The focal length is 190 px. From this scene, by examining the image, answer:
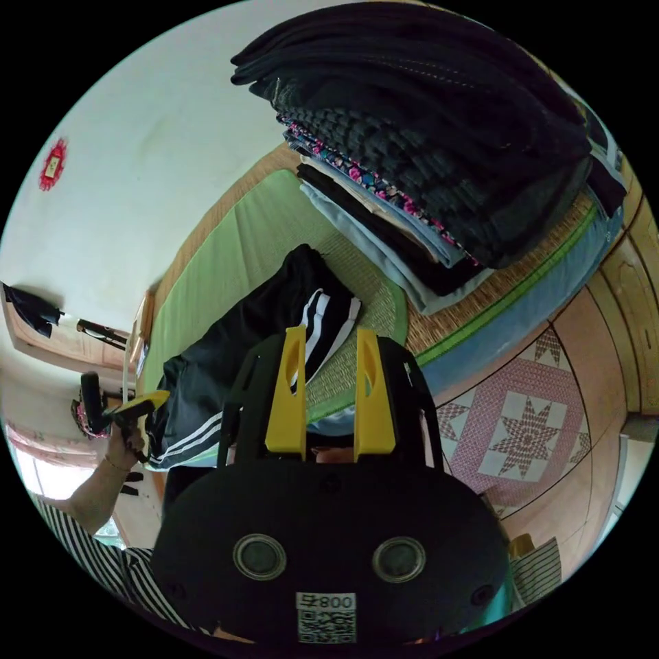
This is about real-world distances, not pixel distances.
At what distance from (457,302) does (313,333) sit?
0.551 ft

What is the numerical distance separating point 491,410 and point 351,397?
66.4cm

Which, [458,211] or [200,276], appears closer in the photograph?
[458,211]

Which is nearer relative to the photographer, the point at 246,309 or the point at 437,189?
the point at 437,189

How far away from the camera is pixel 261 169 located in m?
0.54

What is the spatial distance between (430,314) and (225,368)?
1.127 feet

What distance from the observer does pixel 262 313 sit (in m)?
0.30

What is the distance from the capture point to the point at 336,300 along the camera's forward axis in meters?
0.21

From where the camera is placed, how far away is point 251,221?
43.1 cm

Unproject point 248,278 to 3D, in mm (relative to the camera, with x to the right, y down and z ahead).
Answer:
(-170, -120, 363)

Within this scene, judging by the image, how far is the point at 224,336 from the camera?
0.34 meters

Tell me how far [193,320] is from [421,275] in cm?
55.5

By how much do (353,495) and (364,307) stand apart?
8.30 inches

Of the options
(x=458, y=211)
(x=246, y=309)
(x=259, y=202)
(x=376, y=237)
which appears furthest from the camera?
(x=259, y=202)

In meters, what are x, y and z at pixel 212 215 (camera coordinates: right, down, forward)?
(-0.497, -0.507, 0.616)

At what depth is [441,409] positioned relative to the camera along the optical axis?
23.63 inches

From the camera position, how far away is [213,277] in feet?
1.47

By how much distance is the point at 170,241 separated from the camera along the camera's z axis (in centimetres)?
65.3

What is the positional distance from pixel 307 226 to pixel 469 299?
11.58 inches

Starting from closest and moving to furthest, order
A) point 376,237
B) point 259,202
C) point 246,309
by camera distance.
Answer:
point 376,237
point 246,309
point 259,202

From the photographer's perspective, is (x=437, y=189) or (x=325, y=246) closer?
(x=437, y=189)

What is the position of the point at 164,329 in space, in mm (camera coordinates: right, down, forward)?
(-675, -32, 602)

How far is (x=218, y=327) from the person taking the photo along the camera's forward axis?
358 mm
